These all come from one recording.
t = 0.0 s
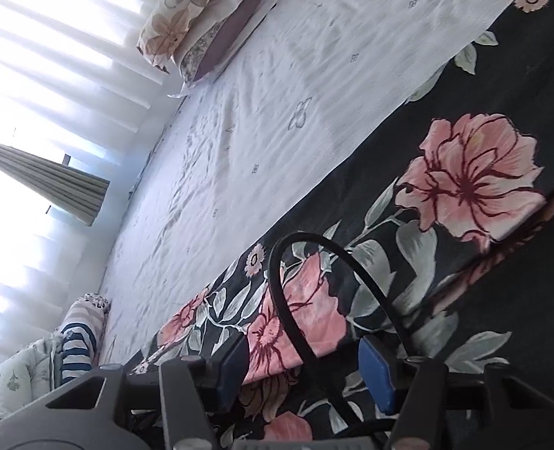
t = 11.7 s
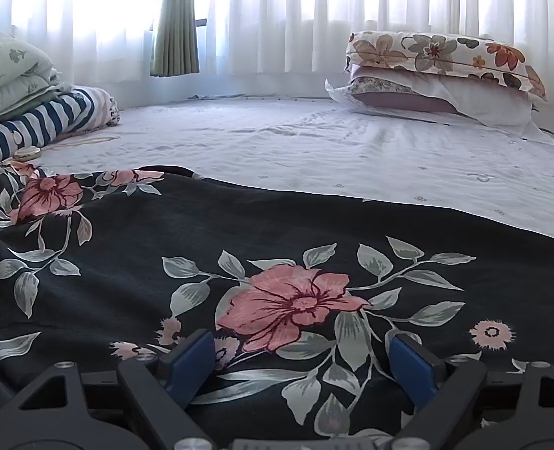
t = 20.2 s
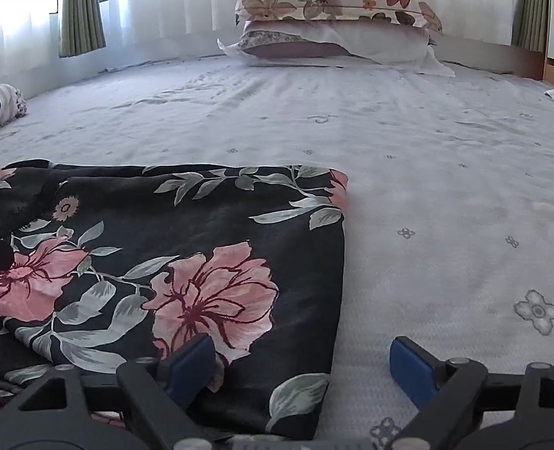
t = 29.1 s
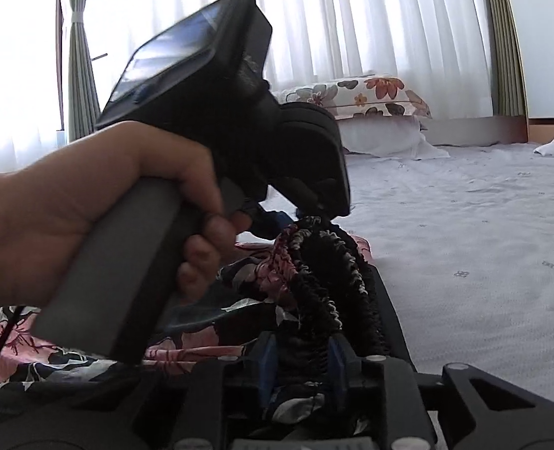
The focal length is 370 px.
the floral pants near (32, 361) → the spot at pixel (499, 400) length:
0.23 m.
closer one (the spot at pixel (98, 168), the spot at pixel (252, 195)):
The spot at pixel (98, 168).
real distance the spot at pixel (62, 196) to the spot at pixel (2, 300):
0.05 m.
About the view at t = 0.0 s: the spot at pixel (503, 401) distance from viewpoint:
0.06 m.
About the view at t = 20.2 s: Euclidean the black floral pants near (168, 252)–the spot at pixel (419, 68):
1.17 m.
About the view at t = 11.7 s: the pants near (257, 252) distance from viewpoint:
0.23 m.
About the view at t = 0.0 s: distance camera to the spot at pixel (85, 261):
1.64 m.
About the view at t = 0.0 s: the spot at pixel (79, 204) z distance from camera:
1.67 m.
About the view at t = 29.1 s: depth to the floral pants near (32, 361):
0.17 m.
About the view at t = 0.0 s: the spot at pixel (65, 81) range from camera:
1.44 m.
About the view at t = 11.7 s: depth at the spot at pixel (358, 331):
0.16 m.
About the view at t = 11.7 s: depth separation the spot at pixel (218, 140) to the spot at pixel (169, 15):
0.93 m.
